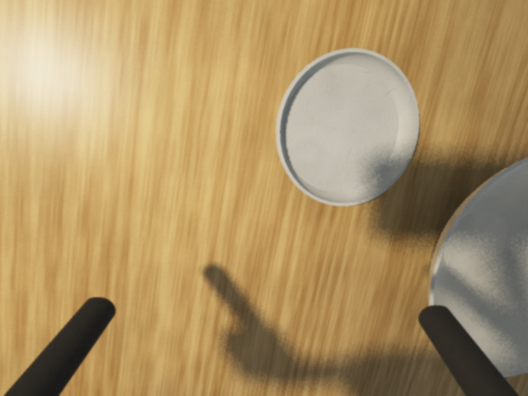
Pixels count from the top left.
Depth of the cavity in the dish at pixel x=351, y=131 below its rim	10 millimeters
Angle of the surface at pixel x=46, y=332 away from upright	90 deg
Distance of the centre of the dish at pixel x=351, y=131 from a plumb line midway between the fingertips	85 millimeters
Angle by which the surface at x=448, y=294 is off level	40 deg
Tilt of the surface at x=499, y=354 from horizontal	50 deg
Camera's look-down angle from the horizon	72 deg
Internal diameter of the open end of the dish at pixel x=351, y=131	82 millimeters
